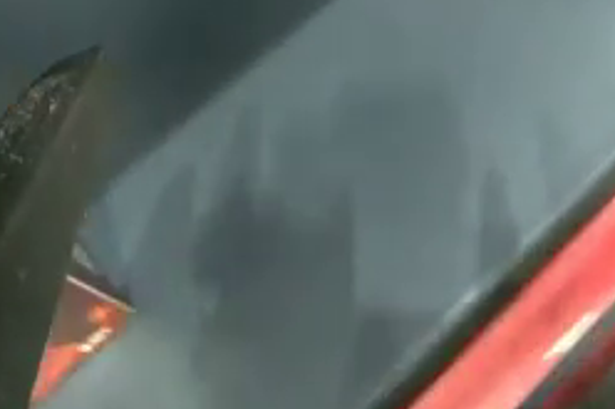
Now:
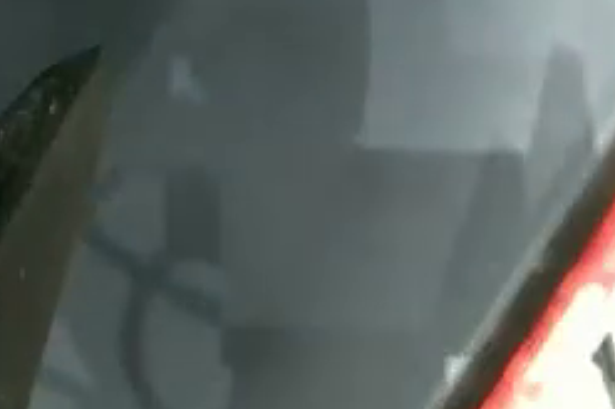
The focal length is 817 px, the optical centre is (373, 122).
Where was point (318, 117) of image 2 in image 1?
[466, 59]
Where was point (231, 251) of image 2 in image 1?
[387, 133]
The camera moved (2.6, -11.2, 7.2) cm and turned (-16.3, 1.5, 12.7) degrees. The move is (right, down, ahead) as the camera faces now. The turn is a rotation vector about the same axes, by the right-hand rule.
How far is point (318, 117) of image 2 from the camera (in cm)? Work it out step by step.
Match in image 1: (466, 59)
Lens distortion: small
Without the rotation = (466, 59) rotated by (16.3, -1.5, -12.7) degrees = (406, -203)
Disparity in y = -203 - 117 = -320 px
Pixels from centre = -203 - 122 = -325 px
Depth = (focal length * move down - pixels from centre * move ahead) / disparity = (817 * (-11.2) - (-325) * 7.2) / (-320) = (-9150.4 - (-2340)) / (-320) = -6810.4 / (-320) = 21.3 cm
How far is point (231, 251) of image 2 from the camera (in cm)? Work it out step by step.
Match in image 1: (387, 133)
Lens distortion: small
Without the rotation = (387, 133) rotated by (16.3, -1.5, -12.7) degrees = (341, -104)
Disparity in y = -104 - 251 = -355 px
Pixels from centre = -104 - 122 = -226 px
Depth = (focal length * move down - pixels from centre * move ahead) / disparity = (817 * (-11.2) - (-226) * 7.2) / (-355) = (-9150.4 - (-1627.2)) / (-355) = -7523.2 / (-355) = 21.2 cm
